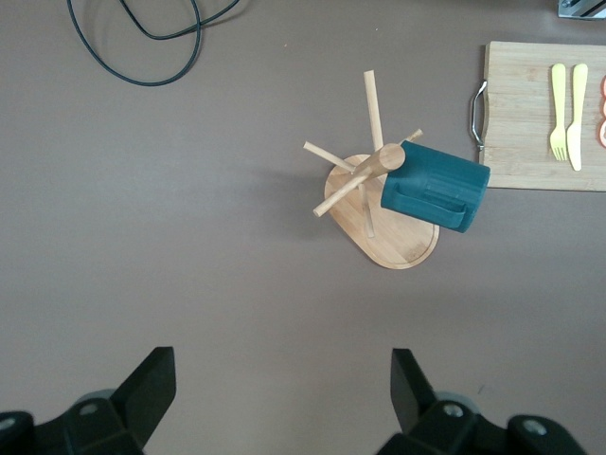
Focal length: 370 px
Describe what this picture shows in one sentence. A teal mug hangs on a wooden mug tree on a plain grey-brown surface, with a cutting board holding a yellow fork and knife to the right, a dark cable at the top left, and black robot gripper parts along the bottom edge.
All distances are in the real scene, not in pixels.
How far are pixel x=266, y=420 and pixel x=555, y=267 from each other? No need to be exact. About 0.57 meters.
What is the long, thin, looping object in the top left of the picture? A dark cable
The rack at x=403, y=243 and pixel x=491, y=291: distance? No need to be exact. About 0.18 meters.
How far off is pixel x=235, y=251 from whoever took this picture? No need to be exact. About 0.63 meters.
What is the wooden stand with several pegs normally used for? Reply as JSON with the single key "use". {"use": "hanging mugs"}
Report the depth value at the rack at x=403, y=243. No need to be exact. About 0.62 meters.
